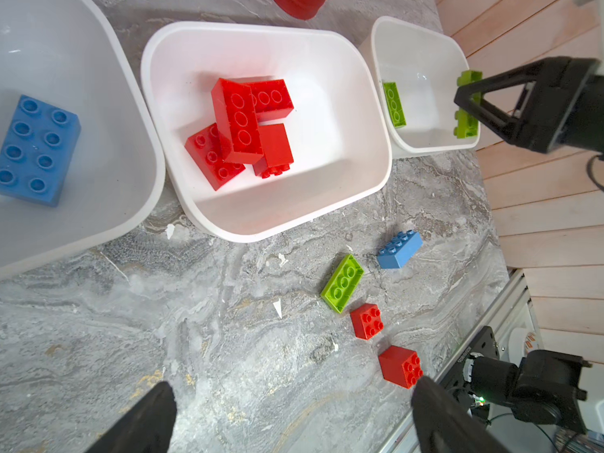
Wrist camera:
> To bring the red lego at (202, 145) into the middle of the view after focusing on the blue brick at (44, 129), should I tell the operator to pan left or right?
right
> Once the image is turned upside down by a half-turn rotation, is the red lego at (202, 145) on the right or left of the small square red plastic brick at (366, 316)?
right
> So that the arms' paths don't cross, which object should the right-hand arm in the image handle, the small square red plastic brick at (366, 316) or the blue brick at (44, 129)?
the small square red plastic brick
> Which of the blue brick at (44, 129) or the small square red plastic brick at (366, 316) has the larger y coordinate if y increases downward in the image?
the small square red plastic brick
